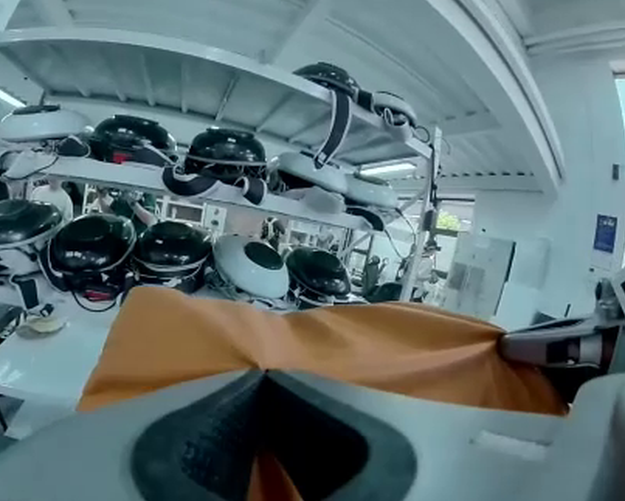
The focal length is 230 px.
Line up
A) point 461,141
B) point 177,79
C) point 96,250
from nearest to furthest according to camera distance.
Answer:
point 96,250 → point 177,79 → point 461,141

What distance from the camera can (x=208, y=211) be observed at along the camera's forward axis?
16.558 feet

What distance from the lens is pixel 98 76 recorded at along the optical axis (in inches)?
22.73

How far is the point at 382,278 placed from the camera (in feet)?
14.23

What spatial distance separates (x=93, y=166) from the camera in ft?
1.44

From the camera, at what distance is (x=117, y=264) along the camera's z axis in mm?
636

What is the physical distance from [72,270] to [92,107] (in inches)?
35.21

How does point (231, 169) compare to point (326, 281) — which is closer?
point (231, 169)

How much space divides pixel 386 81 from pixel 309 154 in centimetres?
169.4

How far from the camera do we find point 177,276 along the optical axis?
2.390 ft

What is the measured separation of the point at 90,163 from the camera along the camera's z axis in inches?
17.01

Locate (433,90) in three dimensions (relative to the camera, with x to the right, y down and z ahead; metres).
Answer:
(1.180, -1.459, 1.921)

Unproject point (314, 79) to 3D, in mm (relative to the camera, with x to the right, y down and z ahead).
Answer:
(31, -640, 788)

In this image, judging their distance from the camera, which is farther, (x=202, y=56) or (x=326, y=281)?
(x=326, y=281)

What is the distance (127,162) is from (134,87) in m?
0.57

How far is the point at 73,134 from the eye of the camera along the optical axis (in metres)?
0.48

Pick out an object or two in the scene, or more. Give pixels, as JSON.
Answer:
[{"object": "pillow", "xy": [301, 338]}]

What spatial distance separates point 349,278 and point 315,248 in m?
0.22
